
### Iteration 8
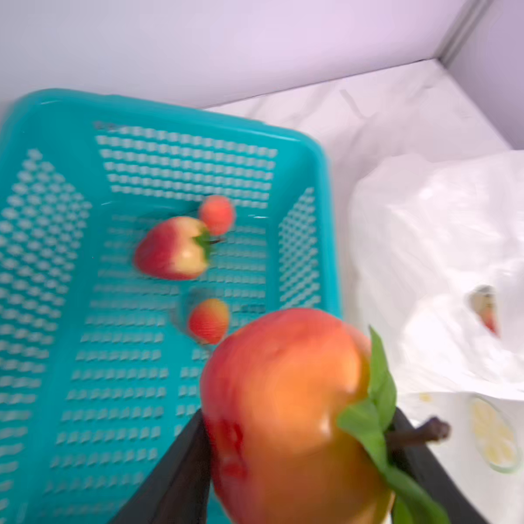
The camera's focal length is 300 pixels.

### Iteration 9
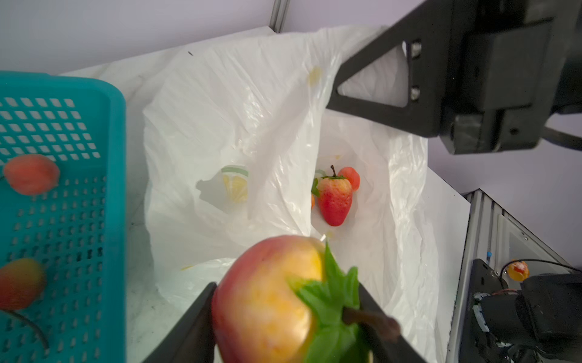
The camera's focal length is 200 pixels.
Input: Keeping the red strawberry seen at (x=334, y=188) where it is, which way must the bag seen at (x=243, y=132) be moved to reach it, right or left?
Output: right
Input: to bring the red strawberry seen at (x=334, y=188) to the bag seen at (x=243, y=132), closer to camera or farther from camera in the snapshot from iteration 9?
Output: closer
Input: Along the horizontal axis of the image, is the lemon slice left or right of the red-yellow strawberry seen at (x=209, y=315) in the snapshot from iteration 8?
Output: right
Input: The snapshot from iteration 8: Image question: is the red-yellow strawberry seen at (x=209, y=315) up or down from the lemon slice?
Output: up
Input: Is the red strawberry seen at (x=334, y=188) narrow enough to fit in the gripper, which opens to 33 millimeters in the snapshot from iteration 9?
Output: no
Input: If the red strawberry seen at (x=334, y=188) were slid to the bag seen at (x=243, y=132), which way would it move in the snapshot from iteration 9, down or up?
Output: up
